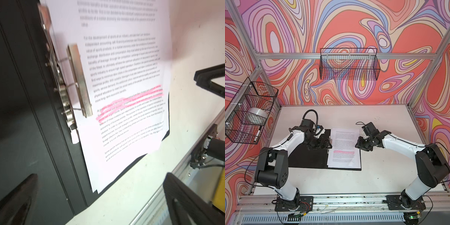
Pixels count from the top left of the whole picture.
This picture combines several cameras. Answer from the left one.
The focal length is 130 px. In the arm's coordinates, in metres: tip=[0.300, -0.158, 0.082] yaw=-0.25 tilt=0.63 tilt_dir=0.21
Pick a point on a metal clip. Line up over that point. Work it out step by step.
Metal clip: at (80, 79)
Where the gripper would land: (65, 144)
Error right in the picture ≈ 0.010 m
Error up in the picture ≈ 0.073 m
Picture right, in the arm's axes = (cos(yaw), sin(yaw)) = (cos(-0.25), sin(-0.25)) = (0.969, -0.247)
Picture up, in the arm's axes = (-sin(yaw), cos(yaw)) = (0.247, 0.969)
Move = error right * picture right + error up * picture up = 0.010 * (0.969, -0.247) + 0.073 * (0.247, 0.969) = (0.028, 0.068) m
Target = tip + move = (0.300, -0.158) + (0.028, 0.068) = (0.328, -0.090) m
Distance to move = sqrt(0.028^2 + 0.068^2) = 0.074 m
Lined up before moving (within 0.02 m)? 0.074 >= 0.02, so no
